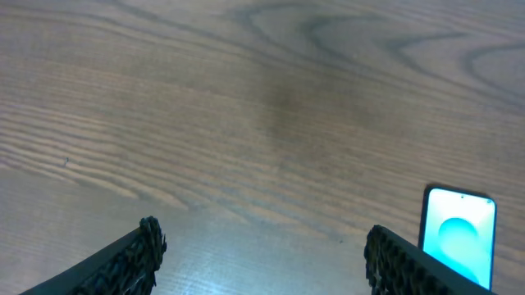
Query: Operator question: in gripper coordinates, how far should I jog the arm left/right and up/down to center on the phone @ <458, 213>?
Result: right: 21.3 centimeters / down: 12.0 centimeters
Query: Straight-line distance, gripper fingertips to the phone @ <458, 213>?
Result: 29.2 centimeters
